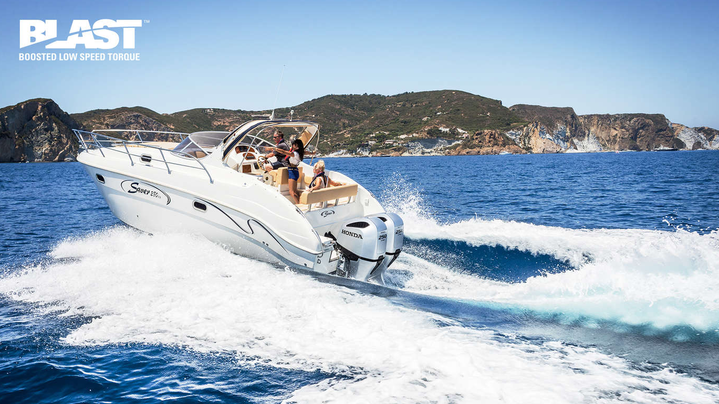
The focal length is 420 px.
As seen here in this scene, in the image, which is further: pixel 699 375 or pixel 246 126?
pixel 246 126

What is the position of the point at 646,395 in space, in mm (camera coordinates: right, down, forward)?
(2600, 1754, 3831)

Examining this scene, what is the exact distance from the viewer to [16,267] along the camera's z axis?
810 centimetres

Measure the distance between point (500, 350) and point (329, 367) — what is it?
6.41ft

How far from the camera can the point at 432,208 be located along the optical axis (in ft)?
56.4

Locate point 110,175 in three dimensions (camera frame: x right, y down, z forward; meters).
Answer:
(-5.42, -0.58, 9.22)

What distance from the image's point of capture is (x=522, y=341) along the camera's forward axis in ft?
16.7

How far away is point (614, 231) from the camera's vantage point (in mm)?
11043

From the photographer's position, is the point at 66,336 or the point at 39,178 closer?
the point at 66,336

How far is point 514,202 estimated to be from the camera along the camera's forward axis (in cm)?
1883

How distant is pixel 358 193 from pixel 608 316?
5.08 metres

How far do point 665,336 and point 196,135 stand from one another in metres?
9.25

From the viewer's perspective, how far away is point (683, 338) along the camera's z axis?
16.7ft

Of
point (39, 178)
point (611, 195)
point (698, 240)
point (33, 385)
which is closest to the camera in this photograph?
point (33, 385)

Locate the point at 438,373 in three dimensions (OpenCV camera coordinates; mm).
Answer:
(797, 1738, 4273)

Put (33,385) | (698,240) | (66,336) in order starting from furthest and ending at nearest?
(698,240) → (66,336) → (33,385)

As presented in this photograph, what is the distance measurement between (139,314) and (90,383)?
1.62m

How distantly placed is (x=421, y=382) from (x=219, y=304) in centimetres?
327

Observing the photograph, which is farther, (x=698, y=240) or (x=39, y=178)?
(x=39, y=178)

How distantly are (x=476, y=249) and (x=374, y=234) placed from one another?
331 centimetres

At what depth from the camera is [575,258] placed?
882cm

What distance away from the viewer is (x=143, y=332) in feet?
17.1

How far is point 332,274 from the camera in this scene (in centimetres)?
773
